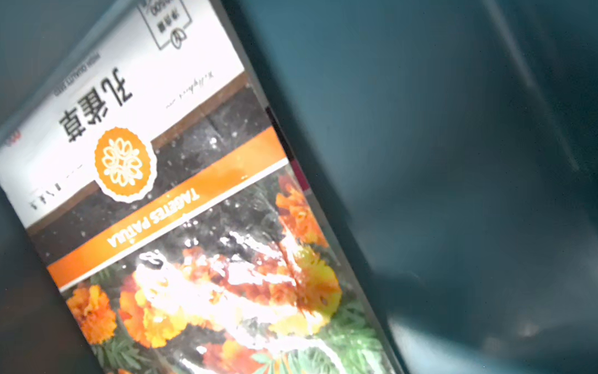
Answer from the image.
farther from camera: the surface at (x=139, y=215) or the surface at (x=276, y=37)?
surface at (x=139, y=215)
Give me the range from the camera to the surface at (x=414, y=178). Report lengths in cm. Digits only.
10.8
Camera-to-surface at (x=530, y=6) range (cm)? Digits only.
9.4
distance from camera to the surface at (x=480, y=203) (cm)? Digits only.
10.5
